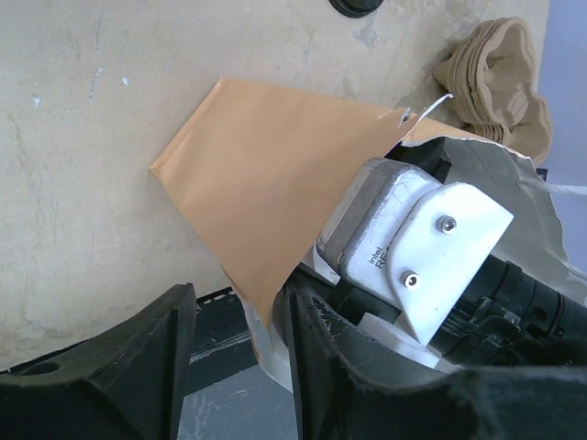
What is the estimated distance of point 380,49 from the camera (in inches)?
18.33

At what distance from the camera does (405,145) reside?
0.594 feet

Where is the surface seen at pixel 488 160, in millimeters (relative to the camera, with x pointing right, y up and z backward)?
(90, 27, -190)

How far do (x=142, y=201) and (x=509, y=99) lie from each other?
45.1cm

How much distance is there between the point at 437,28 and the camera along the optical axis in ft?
1.652

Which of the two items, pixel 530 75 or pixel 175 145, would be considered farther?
pixel 530 75

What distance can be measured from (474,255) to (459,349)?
0.281 feet

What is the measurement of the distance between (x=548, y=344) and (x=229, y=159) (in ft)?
0.660

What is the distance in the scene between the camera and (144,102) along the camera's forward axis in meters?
0.341

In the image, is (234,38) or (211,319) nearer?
(234,38)

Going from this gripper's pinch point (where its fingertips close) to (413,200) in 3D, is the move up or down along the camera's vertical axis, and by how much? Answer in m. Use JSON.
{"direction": "up", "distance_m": 0.032}

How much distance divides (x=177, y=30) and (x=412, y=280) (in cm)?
31.6

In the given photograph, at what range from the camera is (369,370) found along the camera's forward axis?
71 mm

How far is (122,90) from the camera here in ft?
1.078

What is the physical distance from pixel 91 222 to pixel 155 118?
4.38 inches

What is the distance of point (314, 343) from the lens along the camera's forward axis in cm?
9.6

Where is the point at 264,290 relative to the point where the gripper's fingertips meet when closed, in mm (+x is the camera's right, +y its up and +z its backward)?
(7, -4, -25)

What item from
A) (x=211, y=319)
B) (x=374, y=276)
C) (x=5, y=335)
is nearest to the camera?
(x=374, y=276)

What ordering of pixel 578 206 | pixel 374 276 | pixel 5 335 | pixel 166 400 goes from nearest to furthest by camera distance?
pixel 166 400
pixel 374 276
pixel 5 335
pixel 578 206

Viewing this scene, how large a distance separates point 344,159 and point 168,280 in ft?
0.909

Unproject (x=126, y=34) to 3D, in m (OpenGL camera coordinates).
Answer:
(-0.140, 0.155, -0.319)

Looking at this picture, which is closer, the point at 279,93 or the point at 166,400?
the point at 166,400

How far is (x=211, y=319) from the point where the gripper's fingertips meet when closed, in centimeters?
31.4

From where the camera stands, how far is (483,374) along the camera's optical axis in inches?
1.34

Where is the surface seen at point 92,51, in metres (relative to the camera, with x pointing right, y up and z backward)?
(-0.165, 0.138, -0.309)

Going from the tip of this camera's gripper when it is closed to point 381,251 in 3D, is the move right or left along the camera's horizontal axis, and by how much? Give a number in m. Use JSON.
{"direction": "right", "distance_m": 0.046}

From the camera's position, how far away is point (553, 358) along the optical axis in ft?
0.521
